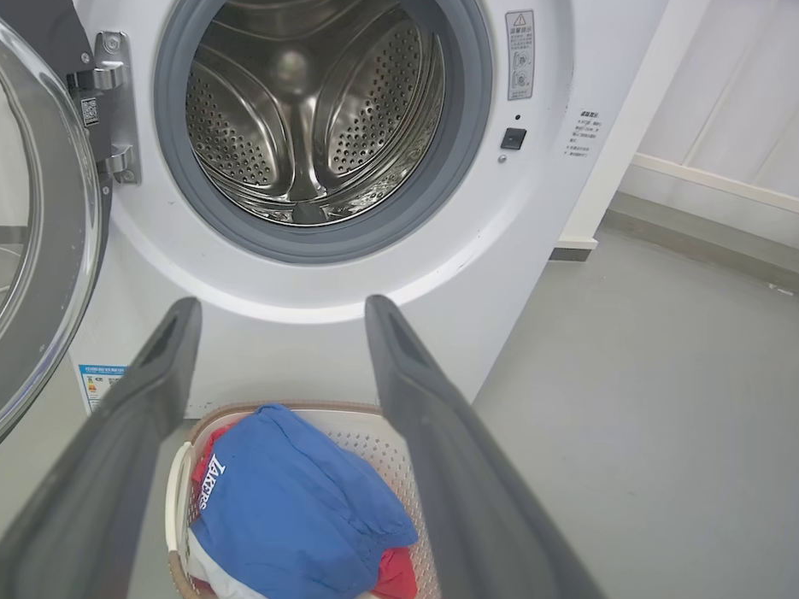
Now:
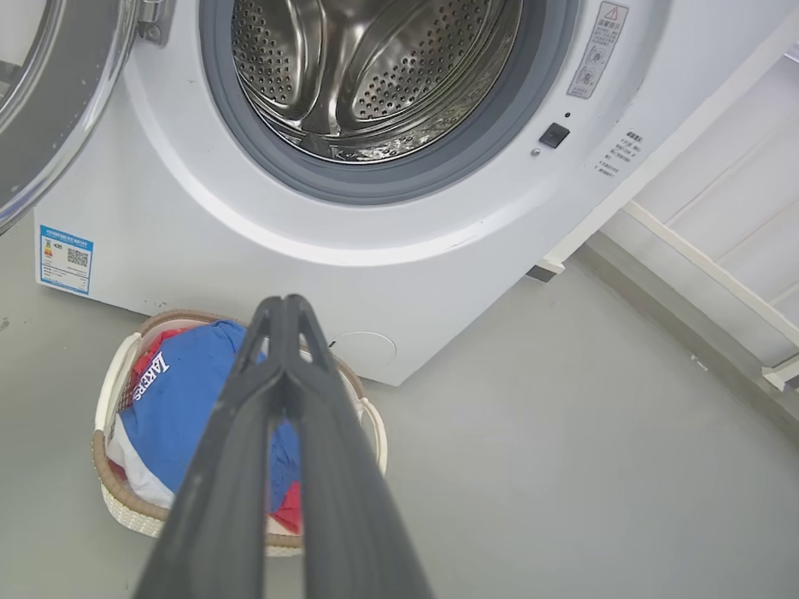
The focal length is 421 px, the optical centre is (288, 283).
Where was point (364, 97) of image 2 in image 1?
[337, 155]
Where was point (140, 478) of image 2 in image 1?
[226, 588]
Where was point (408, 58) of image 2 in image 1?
[365, 108]
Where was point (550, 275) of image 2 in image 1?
[586, 253]
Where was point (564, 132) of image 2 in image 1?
[521, 132]
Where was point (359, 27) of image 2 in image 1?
[311, 99]
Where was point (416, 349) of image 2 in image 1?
[466, 374]
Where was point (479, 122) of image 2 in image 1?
[440, 150]
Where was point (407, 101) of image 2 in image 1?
[377, 144]
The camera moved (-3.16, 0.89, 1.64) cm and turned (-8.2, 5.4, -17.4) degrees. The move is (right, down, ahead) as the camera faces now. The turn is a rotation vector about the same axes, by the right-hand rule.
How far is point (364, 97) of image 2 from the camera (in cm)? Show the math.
Match in image 1: (337, 155)
Lens distortion: small
With the camera's turn undone = (337, 155) rotated by (8.2, -5.4, 17.4) degrees = (346, 104)
Shift in x = 346 - 364 = -18 px
Pixels from centre = 346 - 288 = 58 px
Depth = (focal length · move right - pixels from centre · move ahead) / shift = (421 · (-3.16) - 58 · 1.64) / (-18) = (-1330.36 - 95.12) / (-18) = -1425.48 / (-18) = 79.2 cm
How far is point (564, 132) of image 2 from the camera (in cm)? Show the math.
Match in image 1: (521, 132)
Lens distortion: small
With the camera's turn undone = (521, 132) rotated by (8.2, -5.4, 17.4) degrees = (525, 144)
Shift in x = 525 - 564 = -39 px
Pixels from centre = 525 - 288 = 237 px
Depth = (focal length · move right - pixels from centre · move ahead) / shift = (421 · (-3.16) - 237 · 1.64) / (-39) = (-1330.36 - 388.68) / (-39) = -1719.04 / (-39) = 44.1 cm
